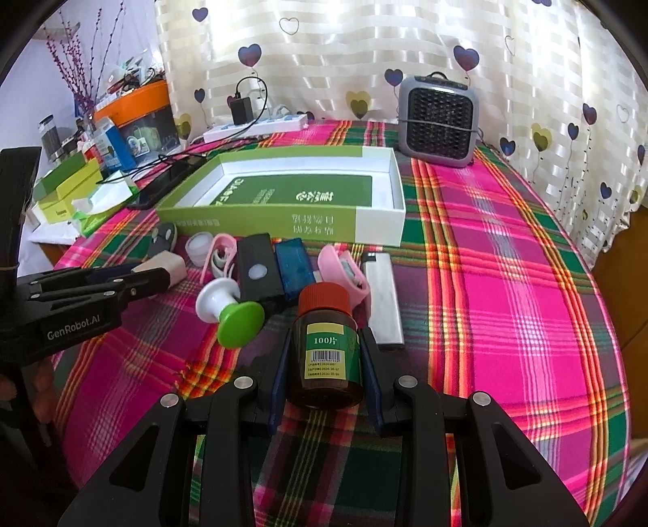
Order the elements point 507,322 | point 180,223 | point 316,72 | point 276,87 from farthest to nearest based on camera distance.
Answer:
point 276,87, point 316,72, point 180,223, point 507,322

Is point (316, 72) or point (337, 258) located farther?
point (316, 72)

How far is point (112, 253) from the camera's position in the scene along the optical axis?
22.9cm

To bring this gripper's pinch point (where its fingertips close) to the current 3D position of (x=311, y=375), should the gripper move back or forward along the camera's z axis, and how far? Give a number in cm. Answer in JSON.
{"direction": "back", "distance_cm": 4.4}

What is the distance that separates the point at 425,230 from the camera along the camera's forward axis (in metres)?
0.210

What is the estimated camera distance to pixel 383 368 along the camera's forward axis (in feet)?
0.269

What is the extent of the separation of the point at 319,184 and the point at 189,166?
0.850 feet

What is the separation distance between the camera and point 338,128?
0.473 metres

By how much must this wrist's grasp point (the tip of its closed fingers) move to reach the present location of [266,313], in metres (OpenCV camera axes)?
(-0.036, -0.010, 0.025)

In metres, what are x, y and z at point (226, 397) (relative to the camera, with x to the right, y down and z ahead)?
(-0.030, 0.039, 0.066)

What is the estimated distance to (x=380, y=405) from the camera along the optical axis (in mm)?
68

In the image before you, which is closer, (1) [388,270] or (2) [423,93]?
(1) [388,270]

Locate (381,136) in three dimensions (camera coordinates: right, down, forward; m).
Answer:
(0.114, -0.261, 0.422)

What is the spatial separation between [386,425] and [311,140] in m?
0.454

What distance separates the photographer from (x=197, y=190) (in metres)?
0.273

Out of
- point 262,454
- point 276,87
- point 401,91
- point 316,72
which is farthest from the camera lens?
point 276,87

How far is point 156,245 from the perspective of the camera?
0.675 ft

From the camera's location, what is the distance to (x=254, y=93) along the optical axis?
0.507 m

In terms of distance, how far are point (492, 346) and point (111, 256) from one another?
389mm

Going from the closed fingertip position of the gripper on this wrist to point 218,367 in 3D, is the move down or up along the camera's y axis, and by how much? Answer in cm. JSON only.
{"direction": "down", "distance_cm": 2.2}

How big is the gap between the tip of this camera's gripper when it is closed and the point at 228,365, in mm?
62

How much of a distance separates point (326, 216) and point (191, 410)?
0.157m

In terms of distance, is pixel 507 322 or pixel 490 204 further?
pixel 490 204

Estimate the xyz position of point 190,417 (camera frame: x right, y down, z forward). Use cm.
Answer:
(-4.1, 4.6, 6.1)

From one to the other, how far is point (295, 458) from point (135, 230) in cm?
32.1

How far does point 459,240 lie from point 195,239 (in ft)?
0.770

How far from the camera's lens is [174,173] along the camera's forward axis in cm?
35.4
